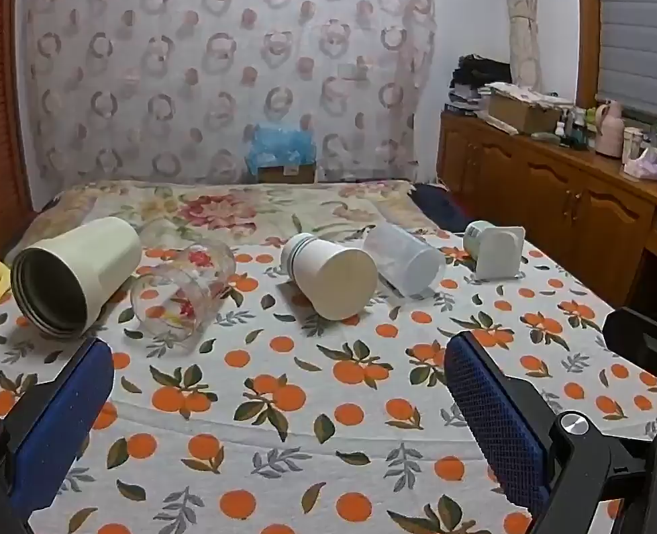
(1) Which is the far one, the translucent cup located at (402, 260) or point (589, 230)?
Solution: point (589, 230)
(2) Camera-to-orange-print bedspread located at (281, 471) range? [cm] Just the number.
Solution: 23.8
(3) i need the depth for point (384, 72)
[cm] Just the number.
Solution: 211.4
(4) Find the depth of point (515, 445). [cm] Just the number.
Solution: 7.7
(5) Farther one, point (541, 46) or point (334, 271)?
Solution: point (541, 46)
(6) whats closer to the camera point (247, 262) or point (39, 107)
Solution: point (247, 262)
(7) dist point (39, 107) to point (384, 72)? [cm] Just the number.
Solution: 196.0
